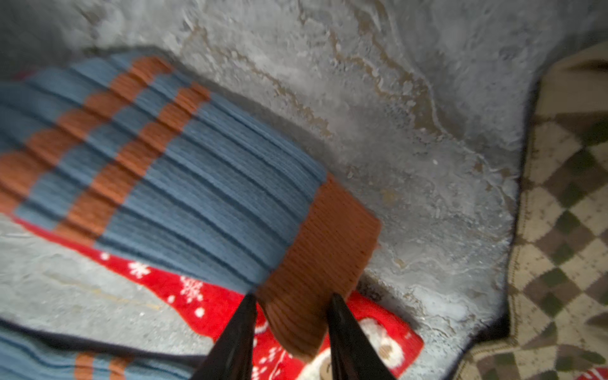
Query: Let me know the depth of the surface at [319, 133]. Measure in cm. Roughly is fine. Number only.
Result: 11
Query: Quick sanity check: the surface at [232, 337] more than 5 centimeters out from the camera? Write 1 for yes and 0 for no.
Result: 1
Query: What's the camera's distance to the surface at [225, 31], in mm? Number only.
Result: 94
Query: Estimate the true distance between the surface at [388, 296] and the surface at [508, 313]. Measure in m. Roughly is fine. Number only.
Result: 0.08
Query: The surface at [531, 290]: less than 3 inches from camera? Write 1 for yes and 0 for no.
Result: 0
